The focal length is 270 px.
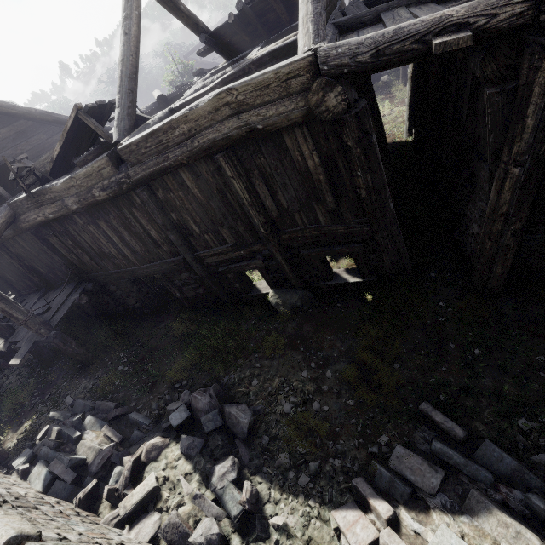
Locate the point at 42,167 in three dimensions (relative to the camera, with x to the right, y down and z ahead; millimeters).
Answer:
(-6687, -3053, 7910)

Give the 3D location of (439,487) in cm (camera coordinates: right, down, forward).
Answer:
(229, 294, 373)

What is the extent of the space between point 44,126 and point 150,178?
12.1 m

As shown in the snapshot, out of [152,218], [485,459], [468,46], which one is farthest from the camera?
[152,218]

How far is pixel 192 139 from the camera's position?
513 cm

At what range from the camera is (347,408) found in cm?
513

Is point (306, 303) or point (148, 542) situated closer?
point (148, 542)

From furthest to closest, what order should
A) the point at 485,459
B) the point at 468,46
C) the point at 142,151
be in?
the point at 142,151, the point at 485,459, the point at 468,46

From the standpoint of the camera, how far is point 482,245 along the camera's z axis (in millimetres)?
5176

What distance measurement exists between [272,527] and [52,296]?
34.4 ft

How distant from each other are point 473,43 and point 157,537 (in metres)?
8.30

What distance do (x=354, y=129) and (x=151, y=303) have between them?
8.49 meters

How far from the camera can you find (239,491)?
4.51 m

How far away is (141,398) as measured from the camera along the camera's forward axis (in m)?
7.26

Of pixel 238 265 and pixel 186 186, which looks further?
pixel 238 265

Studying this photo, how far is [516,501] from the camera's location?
3.38m

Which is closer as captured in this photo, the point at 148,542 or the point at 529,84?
the point at 529,84

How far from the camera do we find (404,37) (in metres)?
3.48

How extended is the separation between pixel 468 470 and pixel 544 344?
9.24 feet

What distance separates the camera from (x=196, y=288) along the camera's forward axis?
8492 mm

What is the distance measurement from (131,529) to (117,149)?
6.86 m

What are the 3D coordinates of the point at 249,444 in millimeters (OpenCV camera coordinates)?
(-435, 3322, 5250)

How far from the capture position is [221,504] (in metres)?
4.41
